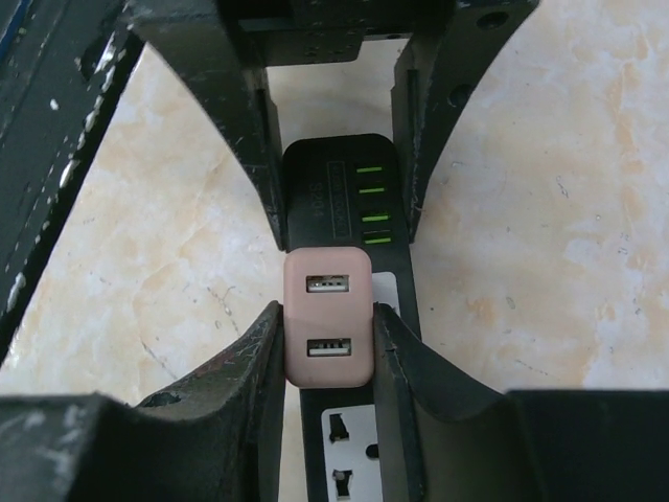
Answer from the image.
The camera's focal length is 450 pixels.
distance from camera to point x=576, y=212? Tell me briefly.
Point x=576, y=212 is at a depth of 21.2 centimetres.
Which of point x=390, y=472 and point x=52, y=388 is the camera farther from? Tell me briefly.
Between point x=390, y=472 and point x=52, y=388, the greater distance from the camera belongs to point x=52, y=388.
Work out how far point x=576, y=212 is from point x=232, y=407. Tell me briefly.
Going straight from point x=576, y=212 to point x=232, y=407 covers 19.7 centimetres.
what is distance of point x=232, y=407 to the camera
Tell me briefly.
Along the camera's viewing axis, point x=232, y=407 is 7.2 centimetres out.
